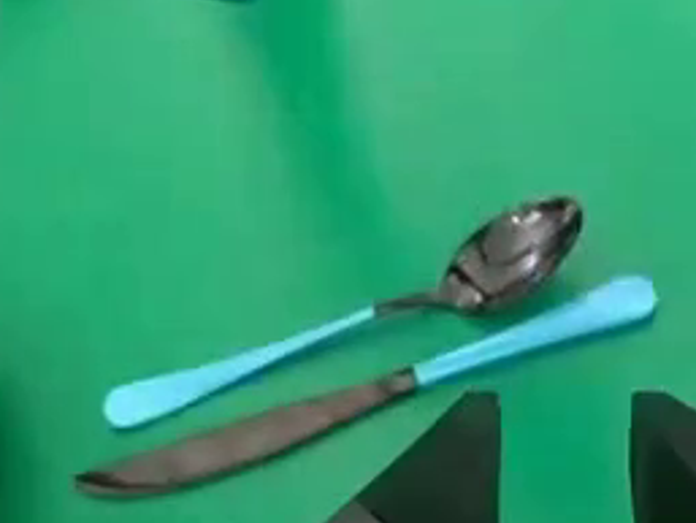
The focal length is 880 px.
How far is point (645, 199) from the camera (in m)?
0.390
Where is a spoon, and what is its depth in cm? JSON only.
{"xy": [513, 253], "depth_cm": 35.0}
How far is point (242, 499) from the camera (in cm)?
31.3
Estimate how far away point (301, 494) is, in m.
0.313
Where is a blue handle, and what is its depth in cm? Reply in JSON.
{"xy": [616, 304], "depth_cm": 35.1}
